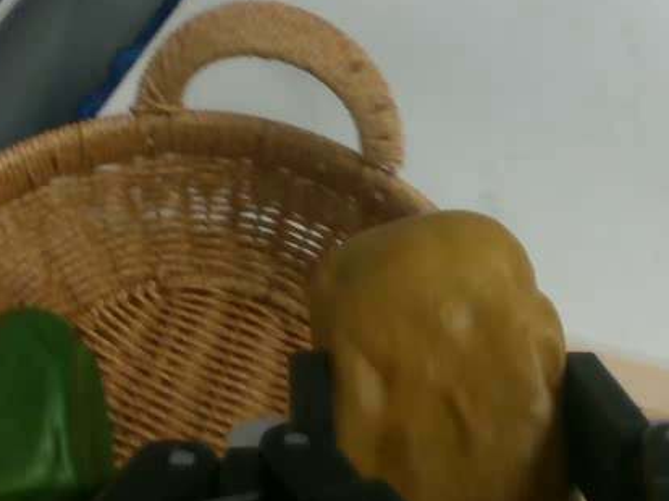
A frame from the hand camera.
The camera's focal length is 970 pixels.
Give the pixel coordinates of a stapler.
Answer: The camera can't see the stapler from here.
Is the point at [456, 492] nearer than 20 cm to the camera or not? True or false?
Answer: True
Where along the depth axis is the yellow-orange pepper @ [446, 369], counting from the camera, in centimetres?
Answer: 16.4 cm
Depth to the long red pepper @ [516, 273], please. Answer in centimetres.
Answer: No long red pepper in view, so I can't say.
